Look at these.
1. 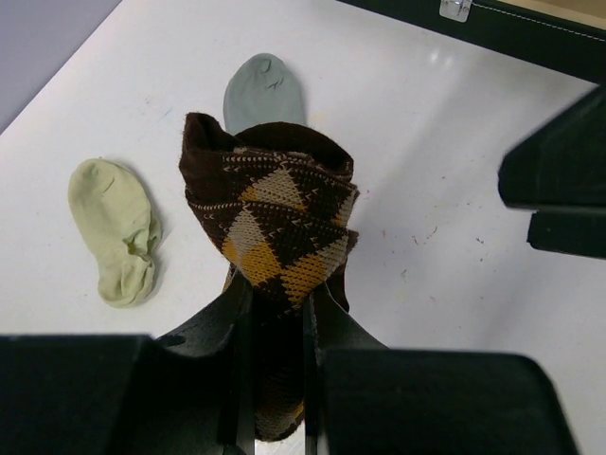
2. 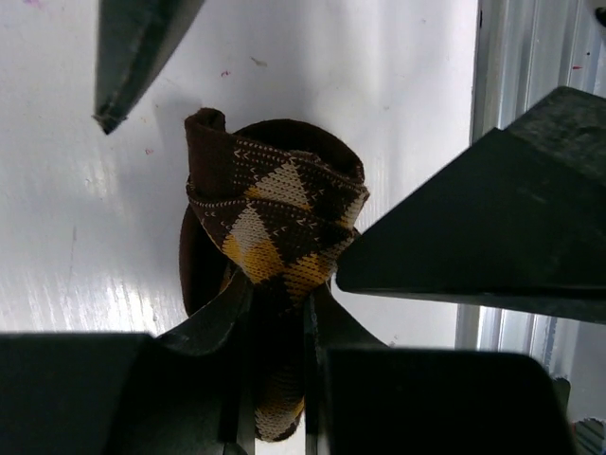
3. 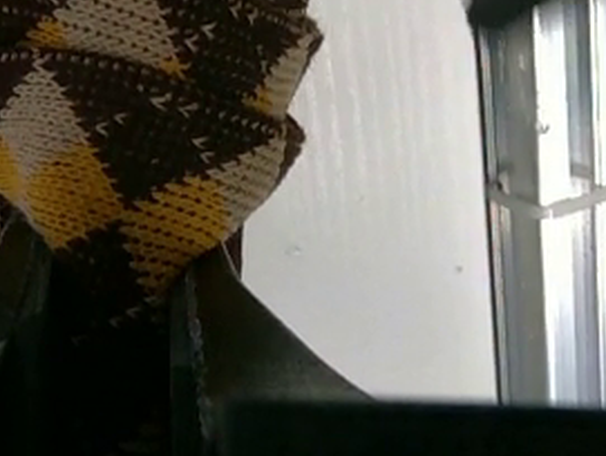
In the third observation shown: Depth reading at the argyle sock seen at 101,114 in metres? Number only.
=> 0.107
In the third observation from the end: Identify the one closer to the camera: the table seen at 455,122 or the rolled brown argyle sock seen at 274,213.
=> rolled brown argyle sock
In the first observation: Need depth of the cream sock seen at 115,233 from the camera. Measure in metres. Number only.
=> 0.365
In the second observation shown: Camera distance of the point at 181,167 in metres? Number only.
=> 0.149
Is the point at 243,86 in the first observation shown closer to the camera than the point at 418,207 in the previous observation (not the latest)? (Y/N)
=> N.
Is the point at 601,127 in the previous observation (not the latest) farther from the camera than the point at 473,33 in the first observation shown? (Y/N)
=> N.
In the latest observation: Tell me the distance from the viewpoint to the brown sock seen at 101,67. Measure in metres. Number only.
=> 0.106
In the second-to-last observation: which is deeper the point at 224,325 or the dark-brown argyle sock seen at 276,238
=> dark-brown argyle sock seen at 276,238
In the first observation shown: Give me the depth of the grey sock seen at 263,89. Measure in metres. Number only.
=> 0.379
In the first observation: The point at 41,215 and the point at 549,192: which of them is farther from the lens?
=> point at 41,215
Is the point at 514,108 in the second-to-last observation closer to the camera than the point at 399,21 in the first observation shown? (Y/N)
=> Y.
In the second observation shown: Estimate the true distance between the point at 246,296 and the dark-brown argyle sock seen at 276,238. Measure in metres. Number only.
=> 0.019
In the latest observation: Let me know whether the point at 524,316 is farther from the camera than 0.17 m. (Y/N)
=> Y.
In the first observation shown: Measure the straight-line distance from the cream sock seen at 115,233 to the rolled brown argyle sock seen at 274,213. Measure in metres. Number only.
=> 0.312
